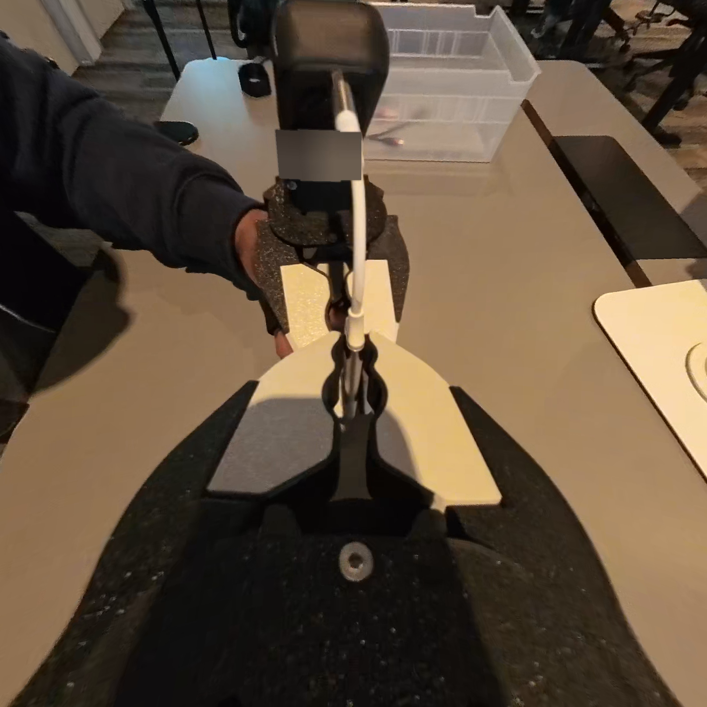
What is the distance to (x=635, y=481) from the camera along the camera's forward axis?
22.7cm

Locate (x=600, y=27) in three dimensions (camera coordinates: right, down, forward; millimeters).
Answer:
(2304, -3041, 2763)

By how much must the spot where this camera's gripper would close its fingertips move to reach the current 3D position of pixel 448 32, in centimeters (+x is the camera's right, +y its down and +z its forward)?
(13.9, -46.5, 29.3)

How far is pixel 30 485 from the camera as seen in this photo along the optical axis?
0.215 m

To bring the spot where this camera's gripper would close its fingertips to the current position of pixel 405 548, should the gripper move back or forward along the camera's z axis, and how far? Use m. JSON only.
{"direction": "back", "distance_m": 0.093}

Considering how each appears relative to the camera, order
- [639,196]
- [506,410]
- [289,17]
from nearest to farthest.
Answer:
1. [289,17]
2. [506,410]
3. [639,196]

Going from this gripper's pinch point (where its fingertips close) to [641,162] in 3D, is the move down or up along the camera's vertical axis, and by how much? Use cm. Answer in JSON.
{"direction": "up", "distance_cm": 26.7}

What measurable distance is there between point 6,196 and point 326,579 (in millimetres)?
410

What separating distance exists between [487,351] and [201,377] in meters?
0.259

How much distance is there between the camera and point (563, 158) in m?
0.435

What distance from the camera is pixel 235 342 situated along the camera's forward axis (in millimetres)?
275

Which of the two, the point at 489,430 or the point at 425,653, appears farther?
the point at 489,430

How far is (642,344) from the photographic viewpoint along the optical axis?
28.0 centimetres

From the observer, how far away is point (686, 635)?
7.30 inches

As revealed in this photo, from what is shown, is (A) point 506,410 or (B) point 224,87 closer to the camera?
(A) point 506,410

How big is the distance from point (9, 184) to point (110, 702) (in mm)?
391

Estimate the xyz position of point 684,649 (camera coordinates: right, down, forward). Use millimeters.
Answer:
(204, 182, 183)

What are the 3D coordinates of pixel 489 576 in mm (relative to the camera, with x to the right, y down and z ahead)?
(22, 37, 49)

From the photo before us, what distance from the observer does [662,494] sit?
223mm

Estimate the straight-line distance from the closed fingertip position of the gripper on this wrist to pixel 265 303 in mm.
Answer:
183

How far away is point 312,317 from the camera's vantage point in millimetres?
168

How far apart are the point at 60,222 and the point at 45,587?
1.091ft

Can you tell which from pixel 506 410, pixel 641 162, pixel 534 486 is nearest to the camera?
pixel 534 486

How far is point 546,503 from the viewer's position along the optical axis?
6.4 cm

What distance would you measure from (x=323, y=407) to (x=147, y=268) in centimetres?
32.7

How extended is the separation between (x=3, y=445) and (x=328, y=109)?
0.338m

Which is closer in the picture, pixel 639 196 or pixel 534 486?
pixel 534 486
